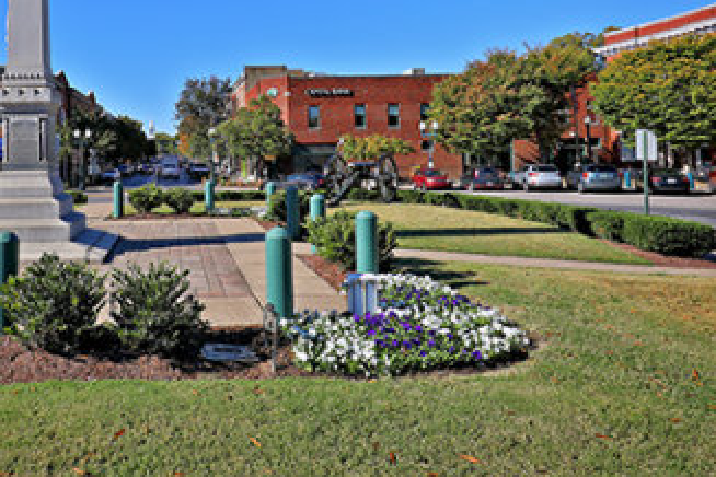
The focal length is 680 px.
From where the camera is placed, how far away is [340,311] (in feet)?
25.3

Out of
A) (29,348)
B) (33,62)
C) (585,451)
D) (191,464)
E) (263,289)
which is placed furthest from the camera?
(33,62)

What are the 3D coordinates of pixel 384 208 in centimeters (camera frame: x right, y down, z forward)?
(64, -114, 2497)

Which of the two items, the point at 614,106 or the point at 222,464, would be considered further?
the point at 614,106

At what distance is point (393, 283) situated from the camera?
822cm

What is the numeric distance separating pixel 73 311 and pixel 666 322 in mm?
6594

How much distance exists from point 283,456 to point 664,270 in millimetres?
10810

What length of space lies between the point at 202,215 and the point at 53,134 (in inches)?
359

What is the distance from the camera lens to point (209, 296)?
9358 millimetres

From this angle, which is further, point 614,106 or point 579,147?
point 579,147

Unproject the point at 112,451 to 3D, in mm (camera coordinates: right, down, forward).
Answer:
(-1561, 1336, 4307)

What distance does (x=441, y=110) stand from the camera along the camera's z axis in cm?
5349

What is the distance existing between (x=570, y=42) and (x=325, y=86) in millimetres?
19135

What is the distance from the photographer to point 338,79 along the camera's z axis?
6122 centimetres

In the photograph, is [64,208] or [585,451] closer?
[585,451]

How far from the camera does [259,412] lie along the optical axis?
5.21 meters

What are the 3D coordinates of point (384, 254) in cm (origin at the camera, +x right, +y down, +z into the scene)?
(27, 20, 1136)

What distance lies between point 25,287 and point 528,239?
1308cm

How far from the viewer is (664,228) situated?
15622mm

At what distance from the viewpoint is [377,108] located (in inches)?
2441

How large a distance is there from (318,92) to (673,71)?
25.6 metres

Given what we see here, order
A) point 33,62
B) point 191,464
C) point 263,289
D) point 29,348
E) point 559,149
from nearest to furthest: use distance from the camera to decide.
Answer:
point 191,464
point 29,348
point 263,289
point 33,62
point 559,149

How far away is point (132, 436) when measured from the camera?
4565 mm
